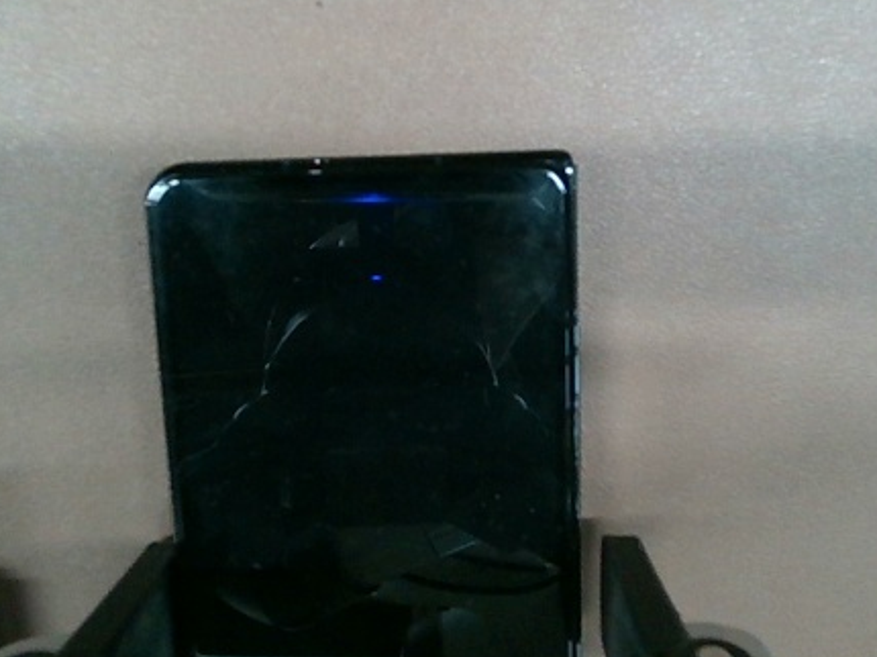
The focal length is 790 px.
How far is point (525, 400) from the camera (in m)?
0.13
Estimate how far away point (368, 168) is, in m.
0.13
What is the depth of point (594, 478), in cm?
15.0
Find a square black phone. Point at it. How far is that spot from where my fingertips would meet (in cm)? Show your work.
Where the fingertips would meet: pixel (399, 562), depth ≈ 16.4 cm
Square black phone: pixel (368, 317), depth ≈ 13.0 cm
Forward = object depth − fingertip depth = 13.0 − 16.4 = -3.4 cm
Right of the fingertips ≈ -0.3 cm
Down from the fingertips ≈ -5.4 cm
Total distance = √(forward² + right² + down²) = √((-3.4)² + (-0.3)² + (-5.4)²) = 6.4 cm
